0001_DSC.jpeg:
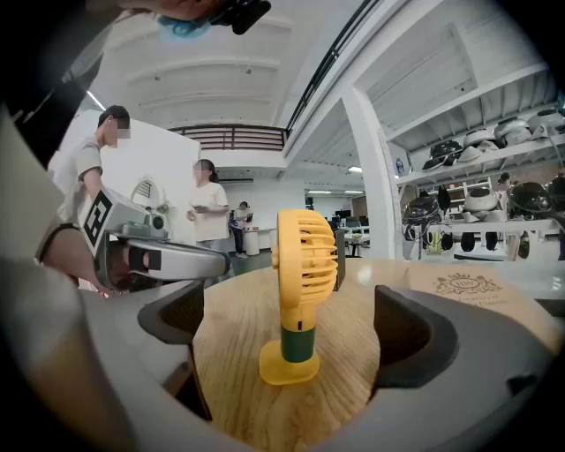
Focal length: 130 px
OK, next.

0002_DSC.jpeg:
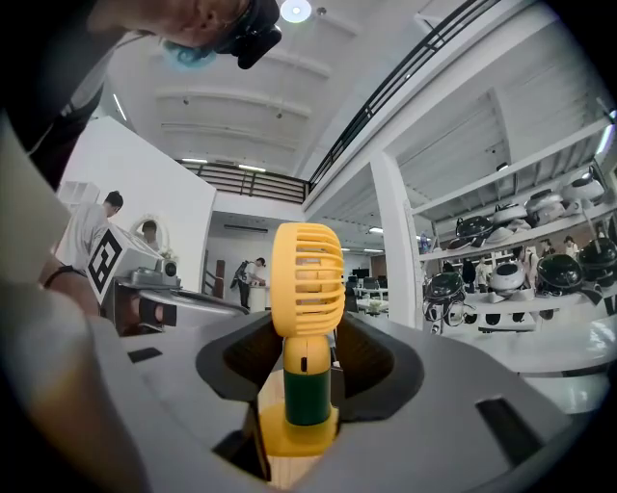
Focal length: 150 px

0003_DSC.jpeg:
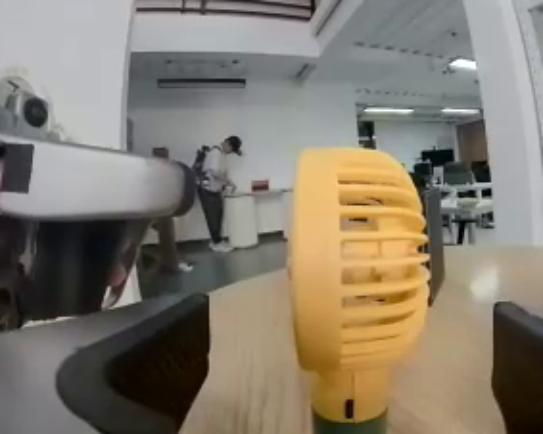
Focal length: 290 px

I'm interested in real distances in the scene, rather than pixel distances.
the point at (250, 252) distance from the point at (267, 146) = 63 in
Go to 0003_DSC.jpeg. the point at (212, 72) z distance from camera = 152 in
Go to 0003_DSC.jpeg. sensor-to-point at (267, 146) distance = 172 in
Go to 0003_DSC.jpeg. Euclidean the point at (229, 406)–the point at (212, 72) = 171 in
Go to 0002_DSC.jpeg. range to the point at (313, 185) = 155 in
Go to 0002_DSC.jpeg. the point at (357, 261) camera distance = 232 in
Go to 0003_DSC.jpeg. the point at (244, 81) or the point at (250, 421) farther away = The point at (244, 81)
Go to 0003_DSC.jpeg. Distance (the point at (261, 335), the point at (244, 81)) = 158 in
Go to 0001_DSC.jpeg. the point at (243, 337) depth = 5 in
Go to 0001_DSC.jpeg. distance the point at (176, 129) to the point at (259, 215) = 146 in
